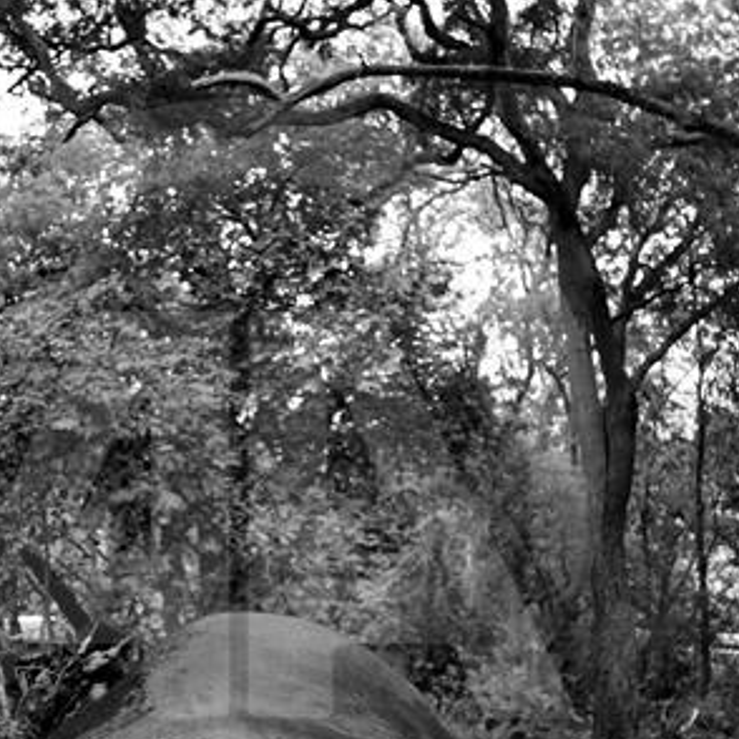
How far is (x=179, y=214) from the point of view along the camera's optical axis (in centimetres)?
1981

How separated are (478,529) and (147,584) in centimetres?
479

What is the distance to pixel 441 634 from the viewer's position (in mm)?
21449

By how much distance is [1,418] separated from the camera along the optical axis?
18.4 m

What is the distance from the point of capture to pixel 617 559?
60.1 ft

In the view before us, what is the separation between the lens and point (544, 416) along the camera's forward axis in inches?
1524

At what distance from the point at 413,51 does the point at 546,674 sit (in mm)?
8452

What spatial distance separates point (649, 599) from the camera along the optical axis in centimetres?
2365

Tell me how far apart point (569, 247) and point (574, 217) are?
0.55 meters

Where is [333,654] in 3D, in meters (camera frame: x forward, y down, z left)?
(7.07, 1.00, 0.13)

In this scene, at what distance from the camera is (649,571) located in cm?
2404

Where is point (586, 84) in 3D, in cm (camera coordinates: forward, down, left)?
(1108, -153, -116)

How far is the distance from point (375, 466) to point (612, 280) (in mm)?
3388

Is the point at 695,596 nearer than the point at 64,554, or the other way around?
the point at 64,554

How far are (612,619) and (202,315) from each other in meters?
5.12

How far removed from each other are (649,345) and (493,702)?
7205 mm

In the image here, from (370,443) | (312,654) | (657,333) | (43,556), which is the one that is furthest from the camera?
(657,333)

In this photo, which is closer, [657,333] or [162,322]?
[162,322]

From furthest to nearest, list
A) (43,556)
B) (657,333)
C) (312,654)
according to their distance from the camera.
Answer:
1. (657,333)
2. (43,556)
3. (312,654)

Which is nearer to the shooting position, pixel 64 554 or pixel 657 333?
pixel 64 554

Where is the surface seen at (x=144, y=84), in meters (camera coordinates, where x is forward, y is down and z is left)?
(17.50, -2.45, 1.94)

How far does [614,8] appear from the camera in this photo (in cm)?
2226

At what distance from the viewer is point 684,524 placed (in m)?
25.0
